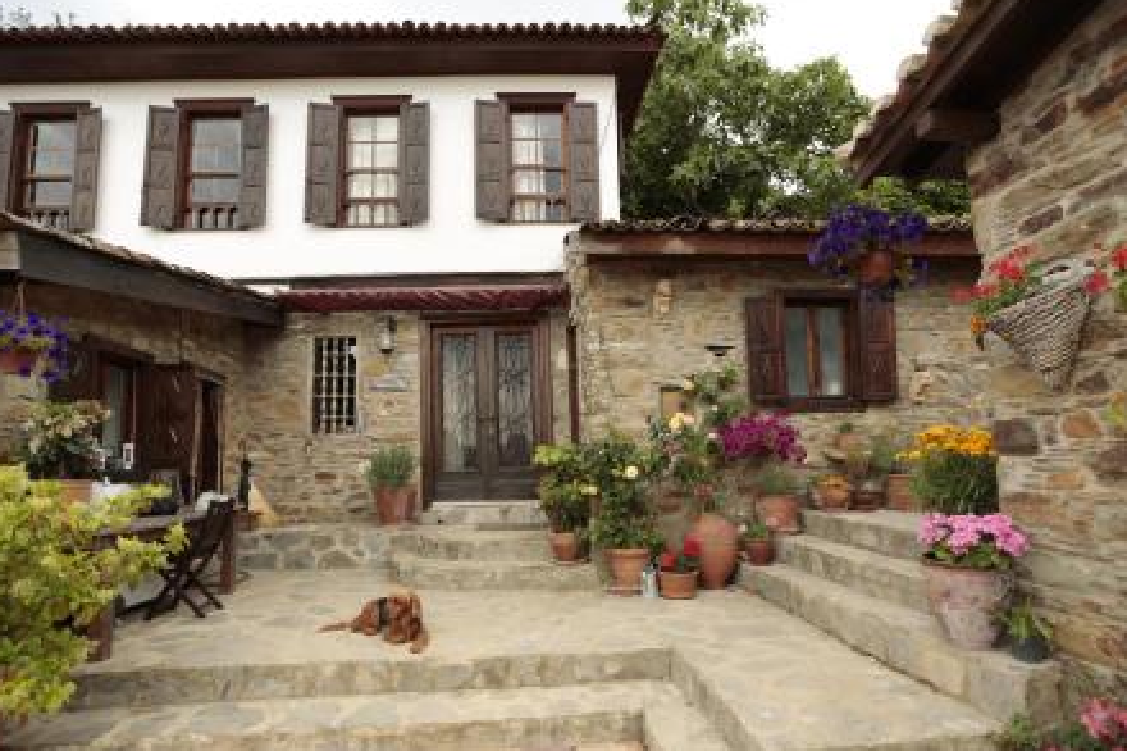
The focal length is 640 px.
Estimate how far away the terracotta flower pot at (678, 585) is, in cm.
491.4
